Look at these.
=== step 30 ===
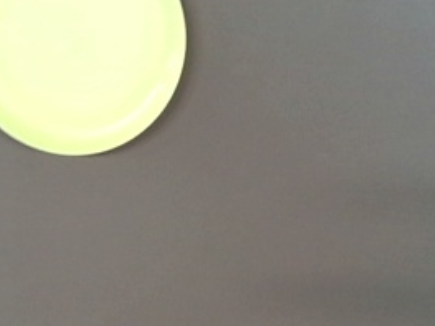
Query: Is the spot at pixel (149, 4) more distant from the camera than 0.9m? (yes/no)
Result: No
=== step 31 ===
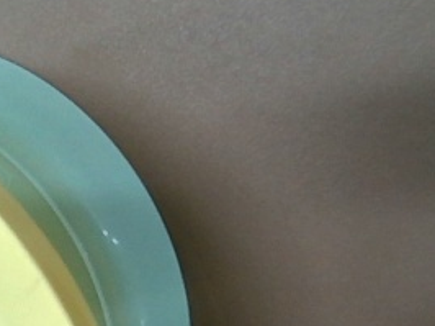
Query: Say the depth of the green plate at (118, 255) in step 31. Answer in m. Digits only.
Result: 0.193
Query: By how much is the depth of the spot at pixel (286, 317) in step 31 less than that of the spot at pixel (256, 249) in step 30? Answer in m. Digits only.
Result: 0.388
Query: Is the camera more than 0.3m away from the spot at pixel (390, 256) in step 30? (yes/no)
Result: Yes
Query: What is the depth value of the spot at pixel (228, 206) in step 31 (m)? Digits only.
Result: 0.184
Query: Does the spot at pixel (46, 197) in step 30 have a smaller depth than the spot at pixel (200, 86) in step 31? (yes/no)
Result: No
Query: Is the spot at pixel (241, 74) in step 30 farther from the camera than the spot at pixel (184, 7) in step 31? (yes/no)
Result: Yes
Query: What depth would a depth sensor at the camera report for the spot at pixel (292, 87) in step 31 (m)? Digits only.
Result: 0.173
